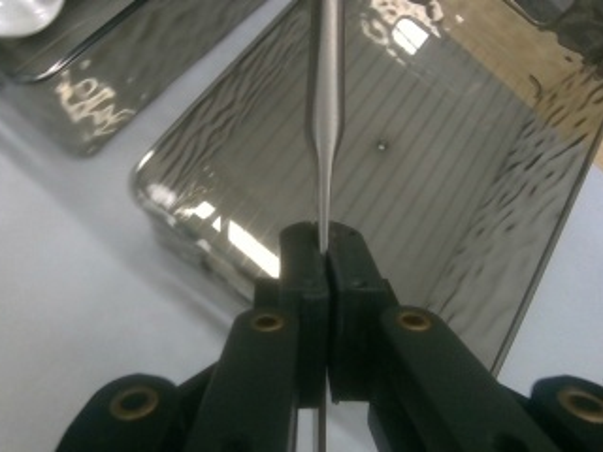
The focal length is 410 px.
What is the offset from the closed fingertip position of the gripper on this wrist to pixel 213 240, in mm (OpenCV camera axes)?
(-50, 1, 103)

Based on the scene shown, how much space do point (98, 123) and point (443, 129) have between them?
209mm

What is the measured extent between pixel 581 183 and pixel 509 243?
41mm

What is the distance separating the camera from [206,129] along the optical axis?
0.579 feet

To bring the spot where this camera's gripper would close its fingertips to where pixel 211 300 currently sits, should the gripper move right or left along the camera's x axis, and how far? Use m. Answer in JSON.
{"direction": "left", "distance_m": 0.050}

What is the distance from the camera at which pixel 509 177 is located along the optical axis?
25.9cm

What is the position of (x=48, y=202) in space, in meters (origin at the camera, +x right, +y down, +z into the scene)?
(-0.129, -0.012, 0.201)

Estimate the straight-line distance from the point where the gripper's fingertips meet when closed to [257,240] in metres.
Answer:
0.114

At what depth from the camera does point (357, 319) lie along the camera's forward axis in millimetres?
78

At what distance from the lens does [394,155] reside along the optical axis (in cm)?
26.0

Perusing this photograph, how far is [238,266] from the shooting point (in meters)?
0.217

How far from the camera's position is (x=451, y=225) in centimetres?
26.0

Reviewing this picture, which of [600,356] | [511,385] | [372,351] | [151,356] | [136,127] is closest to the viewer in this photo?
[372,351]

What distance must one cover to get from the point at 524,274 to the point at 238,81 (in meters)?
0.151

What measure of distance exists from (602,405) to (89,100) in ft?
0.628

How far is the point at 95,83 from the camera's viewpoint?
6.55 inches

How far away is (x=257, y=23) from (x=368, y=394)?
240 millimetres

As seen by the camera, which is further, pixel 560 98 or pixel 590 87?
pixel 560 98

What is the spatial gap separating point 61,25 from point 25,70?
0.109 feet

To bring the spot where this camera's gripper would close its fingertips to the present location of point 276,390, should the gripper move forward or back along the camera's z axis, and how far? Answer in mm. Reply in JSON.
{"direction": "back", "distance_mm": 58}

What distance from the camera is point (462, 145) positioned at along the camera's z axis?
0.276 m

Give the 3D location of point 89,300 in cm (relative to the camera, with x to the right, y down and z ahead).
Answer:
(-10.5, 3.7, 19.7)

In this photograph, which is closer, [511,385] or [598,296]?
[511,385]

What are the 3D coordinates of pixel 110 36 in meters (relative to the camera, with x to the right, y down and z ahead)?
(-0.074, -0.073, 0.154)

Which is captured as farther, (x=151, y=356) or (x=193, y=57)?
(x=193, y=57)

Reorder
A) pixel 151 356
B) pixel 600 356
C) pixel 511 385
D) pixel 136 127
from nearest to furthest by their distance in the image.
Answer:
pixel 151 356, pixel 136 127, pixel 511 385, pixel 600 356

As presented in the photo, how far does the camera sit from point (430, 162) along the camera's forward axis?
266 millimetres
